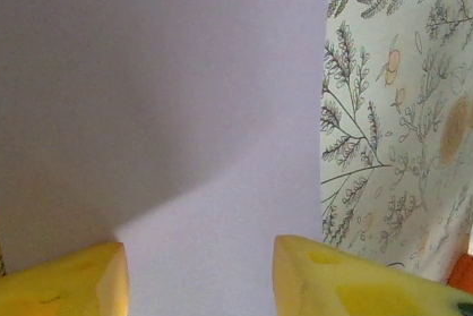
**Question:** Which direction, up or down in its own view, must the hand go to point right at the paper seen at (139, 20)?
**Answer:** Up

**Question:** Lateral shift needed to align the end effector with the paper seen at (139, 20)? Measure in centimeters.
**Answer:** Left by 1cm

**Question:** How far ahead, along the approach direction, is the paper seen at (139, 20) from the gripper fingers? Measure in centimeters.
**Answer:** Roughly 1cm

